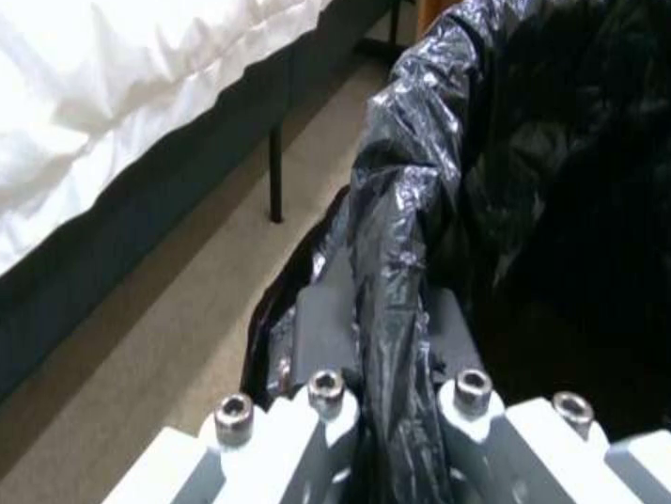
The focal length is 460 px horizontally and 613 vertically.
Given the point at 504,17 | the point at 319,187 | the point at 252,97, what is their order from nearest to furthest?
the point at 504,17 < the point at 252,97 < the point at 319,187

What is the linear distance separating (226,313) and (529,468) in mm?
767

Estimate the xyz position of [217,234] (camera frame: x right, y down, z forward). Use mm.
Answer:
(-247, -26, 962)

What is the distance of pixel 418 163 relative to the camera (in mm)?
121

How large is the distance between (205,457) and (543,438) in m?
0.059

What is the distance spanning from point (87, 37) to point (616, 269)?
1.275ft

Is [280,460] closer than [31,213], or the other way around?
[280,460]

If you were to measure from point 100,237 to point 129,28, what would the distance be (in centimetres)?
16.6

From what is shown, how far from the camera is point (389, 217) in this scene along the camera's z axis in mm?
111

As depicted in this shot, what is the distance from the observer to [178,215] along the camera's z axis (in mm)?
613

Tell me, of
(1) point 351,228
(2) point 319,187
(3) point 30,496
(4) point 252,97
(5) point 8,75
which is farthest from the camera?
(2) point 319,187

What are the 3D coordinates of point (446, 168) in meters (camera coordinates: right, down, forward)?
(0.029, -0.016, 0.121)

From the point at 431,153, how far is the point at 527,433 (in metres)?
0.062

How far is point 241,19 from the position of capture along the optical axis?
22.43 inches

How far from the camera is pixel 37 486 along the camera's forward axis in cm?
57.4

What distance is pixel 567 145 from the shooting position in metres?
0.177

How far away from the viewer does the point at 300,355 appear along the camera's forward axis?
0.103 meters

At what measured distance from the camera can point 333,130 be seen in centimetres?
134.0

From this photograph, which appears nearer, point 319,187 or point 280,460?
point 280,460

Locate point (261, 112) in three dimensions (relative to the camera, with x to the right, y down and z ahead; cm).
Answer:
(-12.5, -17.7, 78.8)

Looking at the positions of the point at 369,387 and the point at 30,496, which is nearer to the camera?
the point at 369,387

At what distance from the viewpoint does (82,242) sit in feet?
1.490

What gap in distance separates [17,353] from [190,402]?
0.299 m
